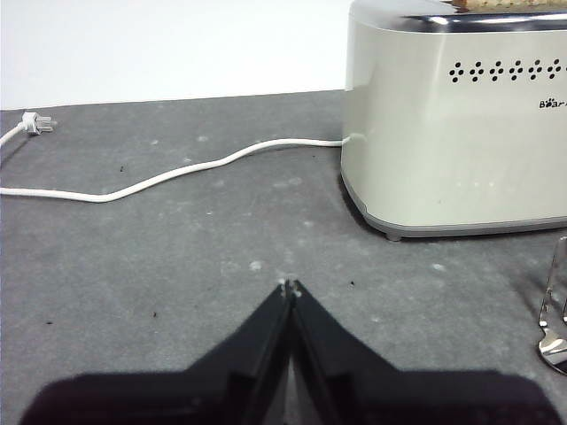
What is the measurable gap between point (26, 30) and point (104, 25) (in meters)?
0.12

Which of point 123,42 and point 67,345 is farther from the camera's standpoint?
point 123,42

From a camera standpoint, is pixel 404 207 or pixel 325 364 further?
pixel 404 207

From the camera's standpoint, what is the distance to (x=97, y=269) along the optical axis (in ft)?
1.09

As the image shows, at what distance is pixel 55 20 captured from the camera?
63.7 cm

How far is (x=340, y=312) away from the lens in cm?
28.6

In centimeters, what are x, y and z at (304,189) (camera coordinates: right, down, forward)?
(1.5, -2.6, 43.9)

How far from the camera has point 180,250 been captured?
352 millimetres

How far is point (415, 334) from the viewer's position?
269 mm

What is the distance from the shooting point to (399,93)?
0.927ft

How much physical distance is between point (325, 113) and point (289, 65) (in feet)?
0.48

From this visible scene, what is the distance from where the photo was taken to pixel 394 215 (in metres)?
0.33

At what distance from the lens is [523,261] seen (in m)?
0.33

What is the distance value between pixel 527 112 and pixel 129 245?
13.09 inches

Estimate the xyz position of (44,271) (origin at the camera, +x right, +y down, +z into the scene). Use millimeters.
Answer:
(-202, 48, 333)

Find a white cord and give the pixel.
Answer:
(169, 175)

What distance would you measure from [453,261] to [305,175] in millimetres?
197

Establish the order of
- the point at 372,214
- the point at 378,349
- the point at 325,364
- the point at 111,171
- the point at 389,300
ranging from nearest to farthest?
the point at 325,364
the point at 378,349
the point at 389,300
the point at 372,214
the point at 111,171
